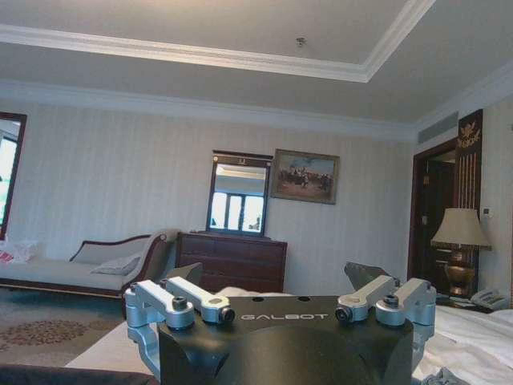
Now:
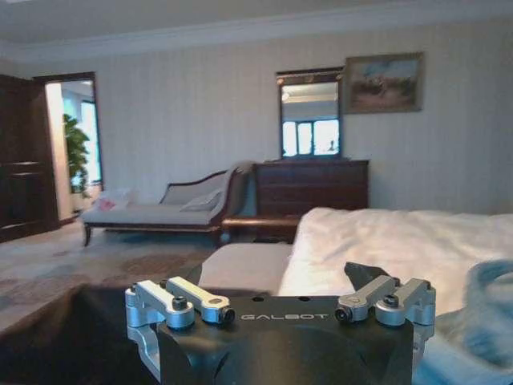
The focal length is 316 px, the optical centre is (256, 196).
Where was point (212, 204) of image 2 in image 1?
[128, 268]
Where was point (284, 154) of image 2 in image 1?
[210, 226]
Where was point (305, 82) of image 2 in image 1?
[239, 163]
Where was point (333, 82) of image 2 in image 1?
[262, 167]
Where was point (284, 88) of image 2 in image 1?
[218, 166]
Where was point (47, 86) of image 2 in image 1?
out of view
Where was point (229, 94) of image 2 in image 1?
[165, 162]
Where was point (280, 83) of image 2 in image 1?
[215, 160]
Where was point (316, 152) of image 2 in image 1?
[240, 228]
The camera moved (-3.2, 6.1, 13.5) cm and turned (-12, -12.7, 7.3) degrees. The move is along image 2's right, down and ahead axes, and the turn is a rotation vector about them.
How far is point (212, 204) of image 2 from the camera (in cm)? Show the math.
In image 1: (128, 268)
Lens distortion: small
With the camera's turn undone = (128, 268) rotated by (12, 12.7, -7.3) degrees = (211, 208)
Parallax in y = 208 - 204 = 4 px, too small to triangulate
Estimated depth ~ 320.2 cm
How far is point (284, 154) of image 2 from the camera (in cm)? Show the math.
In image 1: (210, 226)
Lens distortion: small
With the camera's turn undone = (210, 226) rotated by (12, 12.7, -7.3) degrees = (280, 161)
Parallax in y = 161 - 154 = 7 px, too small to triangulate
Estimated depth ~ 362.9 cm
